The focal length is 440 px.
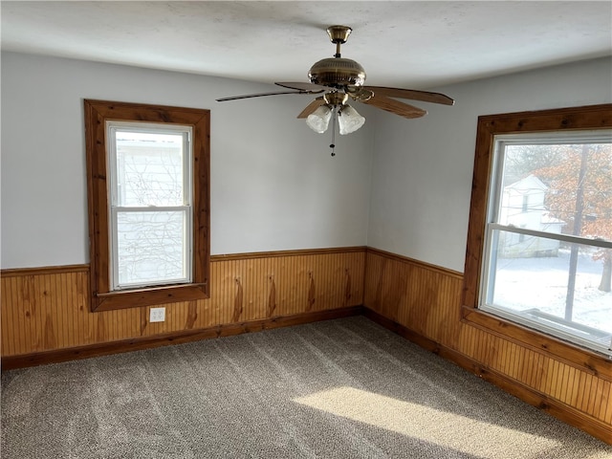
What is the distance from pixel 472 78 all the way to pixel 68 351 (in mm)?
3839

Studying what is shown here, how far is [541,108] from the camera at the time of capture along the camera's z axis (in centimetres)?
299

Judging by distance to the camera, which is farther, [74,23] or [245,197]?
[245,197]

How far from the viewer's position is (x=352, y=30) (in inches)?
88.6

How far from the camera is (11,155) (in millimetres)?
3133

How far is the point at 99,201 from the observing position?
11.2ft

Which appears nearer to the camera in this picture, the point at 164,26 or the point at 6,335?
the point at 164,26

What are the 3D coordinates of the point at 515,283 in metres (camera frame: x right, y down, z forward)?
(1.59, 0.41, 3.30)

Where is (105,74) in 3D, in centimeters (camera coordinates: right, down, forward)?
(-154, -120, 335)

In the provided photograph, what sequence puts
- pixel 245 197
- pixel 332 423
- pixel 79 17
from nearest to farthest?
pixel 79 17
pixel 332 423
pixel 245 197

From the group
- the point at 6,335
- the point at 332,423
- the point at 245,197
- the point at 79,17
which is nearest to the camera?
the point at 79,17

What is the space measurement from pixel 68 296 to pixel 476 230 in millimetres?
3278

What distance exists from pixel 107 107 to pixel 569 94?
328 centimetres

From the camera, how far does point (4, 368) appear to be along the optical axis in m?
3.28

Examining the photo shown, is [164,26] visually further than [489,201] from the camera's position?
No

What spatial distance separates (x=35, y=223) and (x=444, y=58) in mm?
3126

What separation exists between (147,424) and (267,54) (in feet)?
8.11

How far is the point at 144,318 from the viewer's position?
3.76m

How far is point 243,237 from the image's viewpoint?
162 inches

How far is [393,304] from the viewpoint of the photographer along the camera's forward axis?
443 cm

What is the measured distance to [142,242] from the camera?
368 cm

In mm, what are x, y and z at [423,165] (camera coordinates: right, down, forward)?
(1080, -586, 4020)

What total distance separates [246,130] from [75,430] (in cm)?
265
